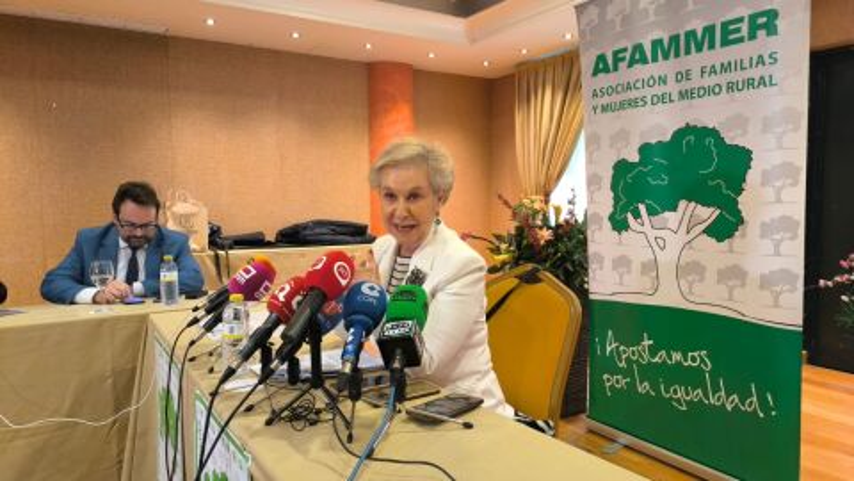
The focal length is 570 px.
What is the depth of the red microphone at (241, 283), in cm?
126.3
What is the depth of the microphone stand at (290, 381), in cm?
114.7
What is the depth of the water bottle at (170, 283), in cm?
222.1
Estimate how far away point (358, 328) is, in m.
0.937
